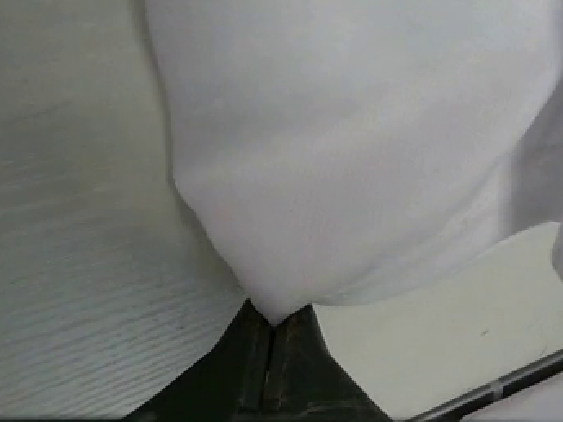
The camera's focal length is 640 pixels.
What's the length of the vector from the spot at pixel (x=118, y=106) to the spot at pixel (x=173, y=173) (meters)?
0.018

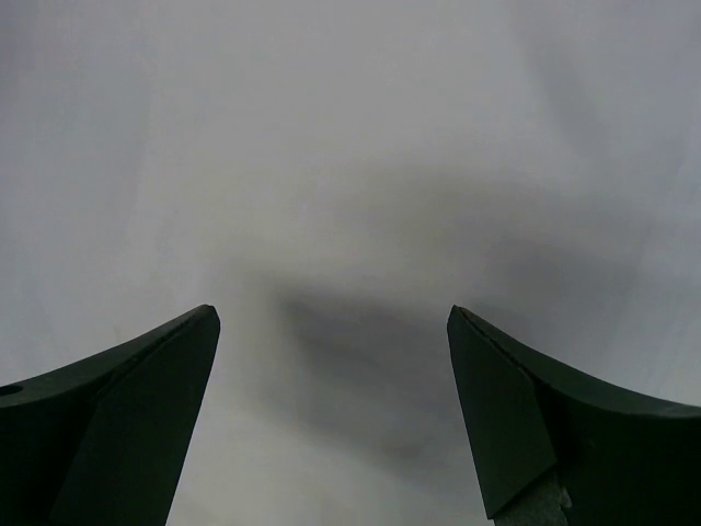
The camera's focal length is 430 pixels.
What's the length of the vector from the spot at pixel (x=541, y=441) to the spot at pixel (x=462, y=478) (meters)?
0.135

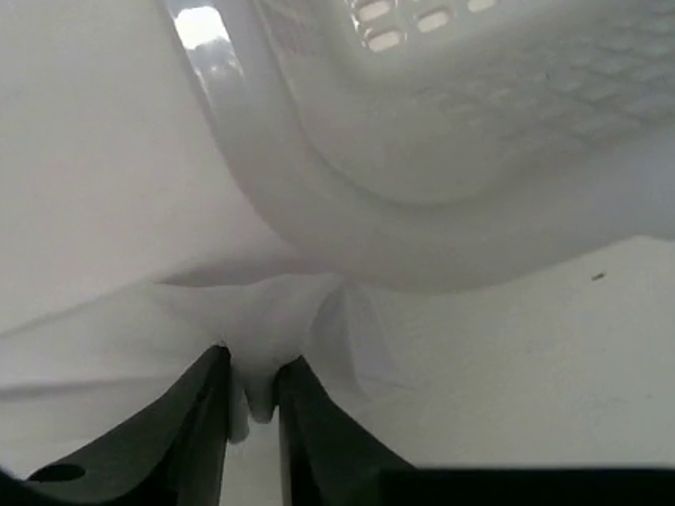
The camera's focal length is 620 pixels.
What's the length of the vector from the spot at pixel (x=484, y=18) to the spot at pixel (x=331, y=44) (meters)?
0.047

